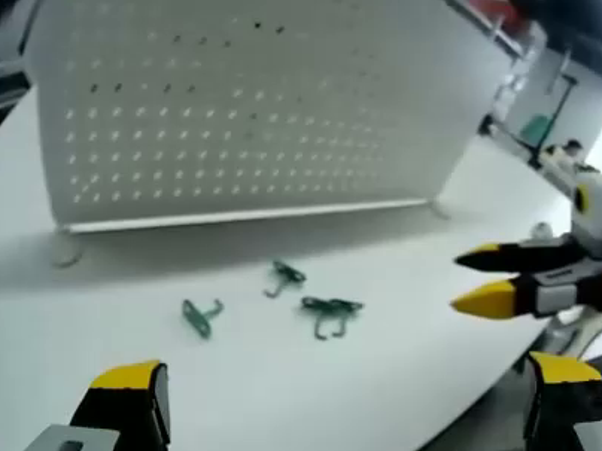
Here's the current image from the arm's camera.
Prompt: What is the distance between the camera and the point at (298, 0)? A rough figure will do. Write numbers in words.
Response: Two hundred sixty-seven millimetres.

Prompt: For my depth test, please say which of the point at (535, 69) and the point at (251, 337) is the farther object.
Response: The point at (535, 69).

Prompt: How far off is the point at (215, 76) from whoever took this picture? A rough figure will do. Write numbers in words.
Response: Two hundred ninety-two millimetres.

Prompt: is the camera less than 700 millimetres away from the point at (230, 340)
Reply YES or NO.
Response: YES.

